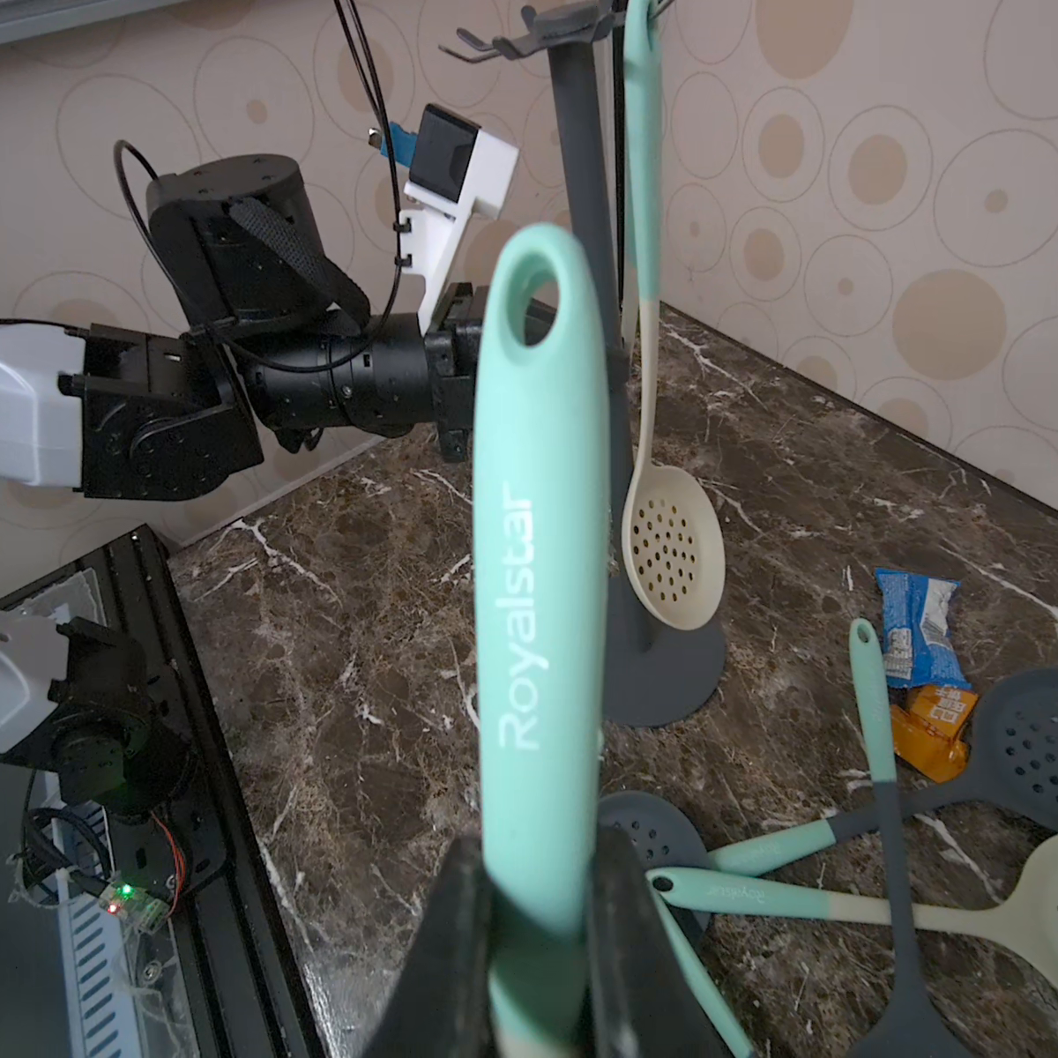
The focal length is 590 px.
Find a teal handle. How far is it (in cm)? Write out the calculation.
Pixel: (540, 406)
Edges: (477, 637), (604, 637)
Apparent size = 604 − 477 = 127 px
True size ≈ 1.8 cm
Distance = focal length × true size / apparent size = 590 × 1.8 / 127 = 8.4 cm
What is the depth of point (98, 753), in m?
0.39
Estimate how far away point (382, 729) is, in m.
0.49
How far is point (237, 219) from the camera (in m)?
0.25
